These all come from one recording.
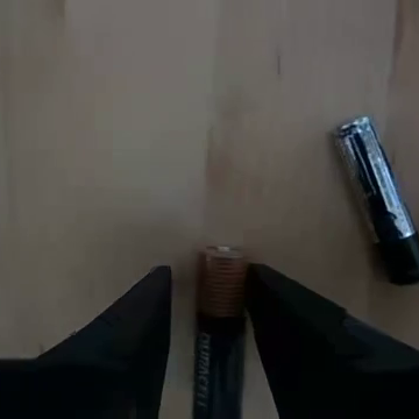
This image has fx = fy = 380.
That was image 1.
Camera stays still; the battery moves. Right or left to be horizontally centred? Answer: Left
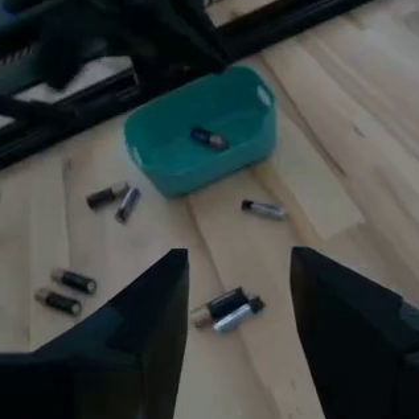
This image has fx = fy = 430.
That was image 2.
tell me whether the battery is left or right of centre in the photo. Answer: Left
